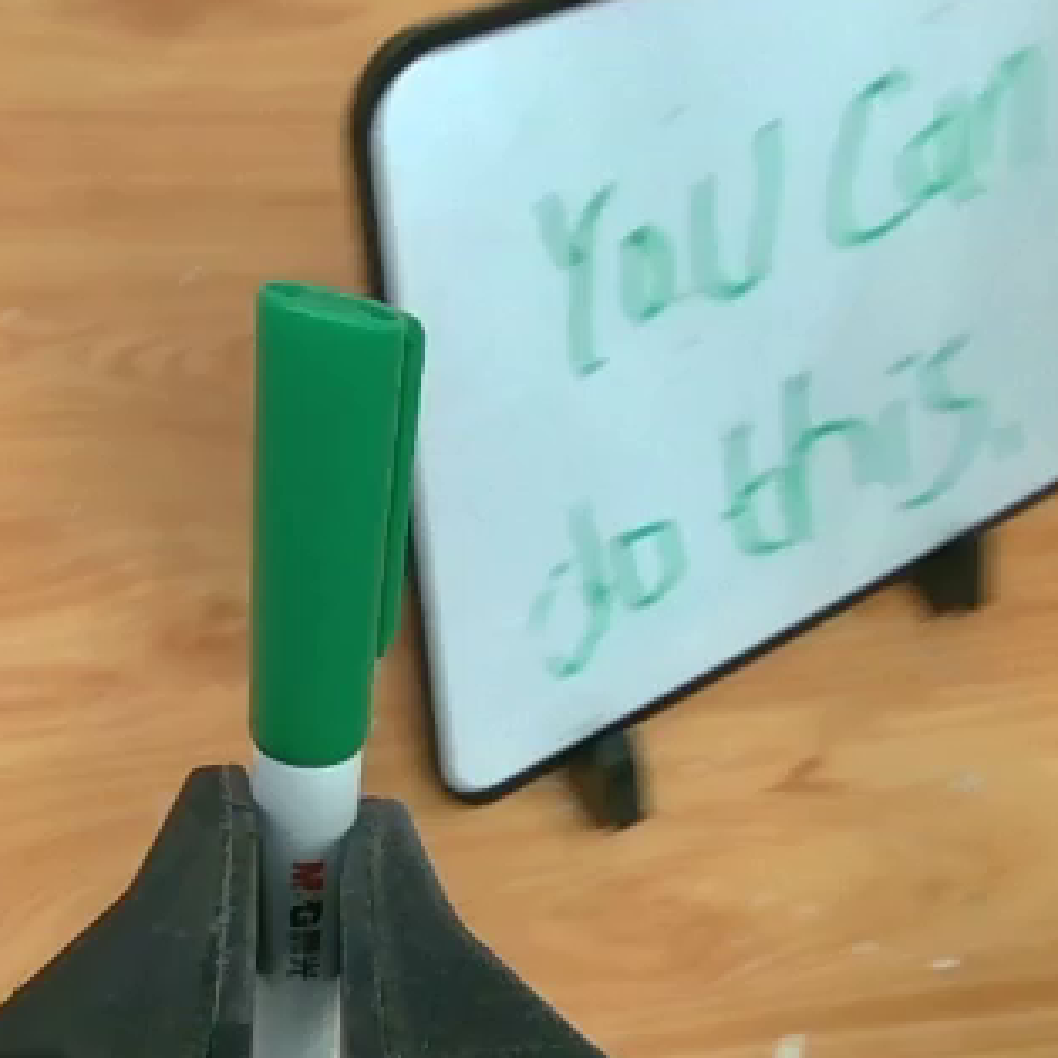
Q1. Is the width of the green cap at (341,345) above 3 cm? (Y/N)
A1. N.

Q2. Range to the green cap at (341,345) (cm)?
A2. 10.3

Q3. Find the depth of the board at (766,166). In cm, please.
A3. 36.4

